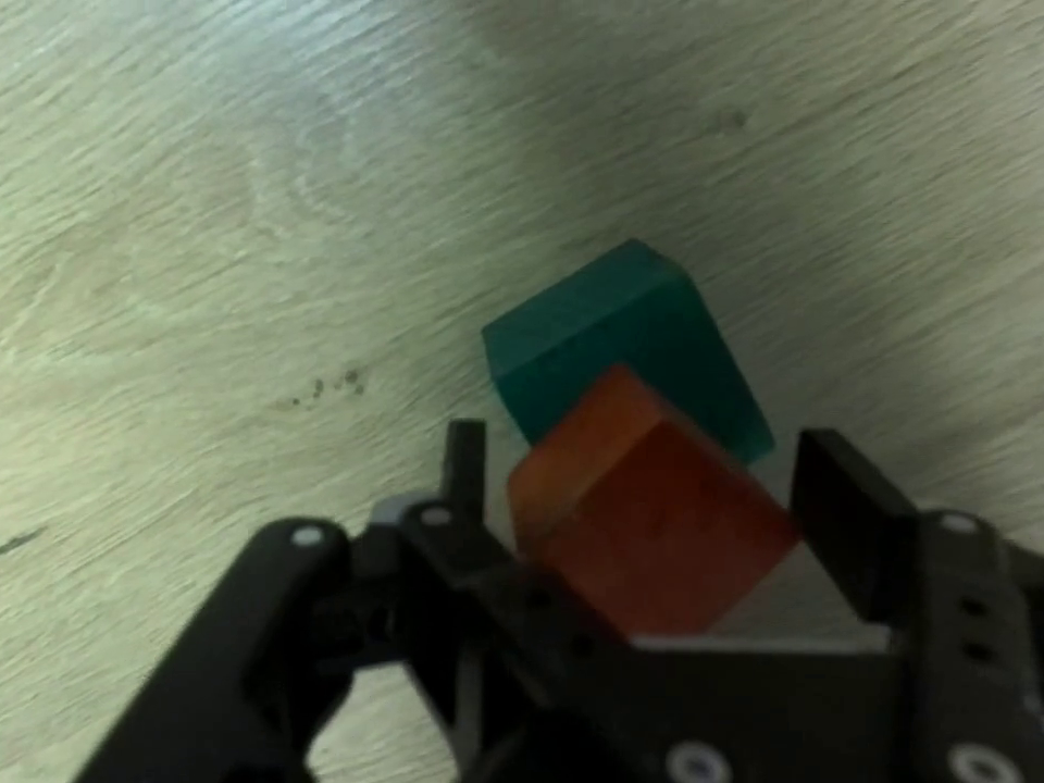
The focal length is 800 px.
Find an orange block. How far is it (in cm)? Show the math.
Position in the image: (645, 518)
Endpoints: (549, 433), (732, 605)
Size in pixels = sqrt((732 - 549)^2 + (605 - 433)^2) = 251 px
Real size ≈ 5.1 cm
Depth = focal length * real size / size in pixels = 800 * 5.1 / 251 = 16.3 cm
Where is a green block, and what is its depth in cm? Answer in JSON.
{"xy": [621, 313], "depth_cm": 17.4}
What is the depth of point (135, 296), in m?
0.224
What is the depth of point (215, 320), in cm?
22.8
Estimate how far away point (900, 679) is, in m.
0.089
